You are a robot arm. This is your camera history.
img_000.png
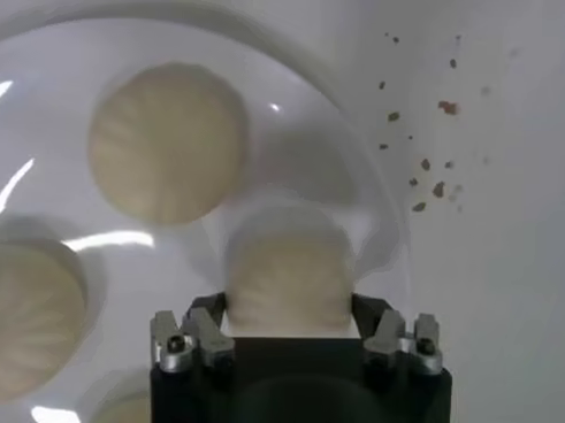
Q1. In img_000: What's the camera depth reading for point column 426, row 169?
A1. 254mm

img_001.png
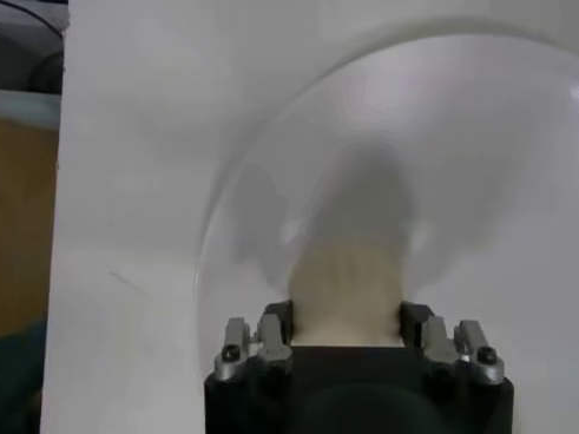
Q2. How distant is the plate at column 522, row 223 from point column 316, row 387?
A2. 168mm

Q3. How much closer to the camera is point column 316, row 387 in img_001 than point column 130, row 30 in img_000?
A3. 60mm

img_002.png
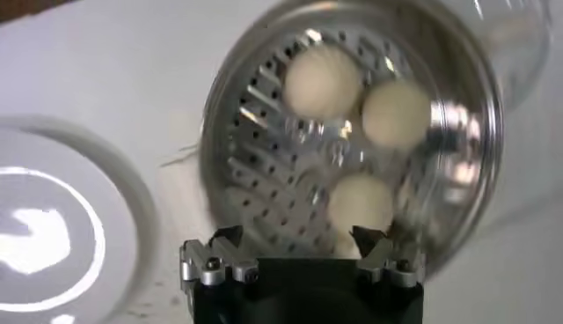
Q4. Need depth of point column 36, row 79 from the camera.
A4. 373mm

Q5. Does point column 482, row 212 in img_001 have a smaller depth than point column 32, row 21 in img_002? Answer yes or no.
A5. yes

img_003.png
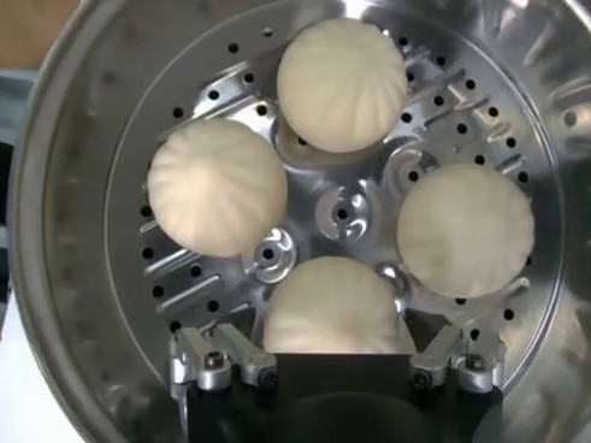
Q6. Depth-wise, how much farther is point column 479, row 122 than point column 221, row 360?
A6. 95mm

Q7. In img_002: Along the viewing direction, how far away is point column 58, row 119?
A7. 386mm

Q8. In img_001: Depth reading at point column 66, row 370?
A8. 253mm

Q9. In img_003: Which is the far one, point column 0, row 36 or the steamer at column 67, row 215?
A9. point column 0, row 36

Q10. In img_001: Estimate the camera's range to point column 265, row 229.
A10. 237mm

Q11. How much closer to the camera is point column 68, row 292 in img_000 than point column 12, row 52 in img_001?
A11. 539mm

